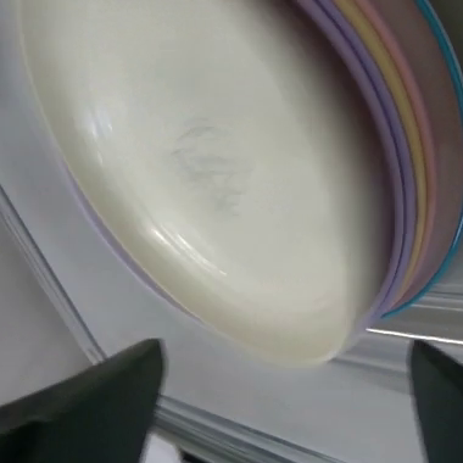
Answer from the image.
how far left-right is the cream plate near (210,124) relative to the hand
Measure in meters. left 0.034
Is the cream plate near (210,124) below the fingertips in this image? No.
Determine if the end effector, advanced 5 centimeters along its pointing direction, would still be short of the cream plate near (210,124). Yes.
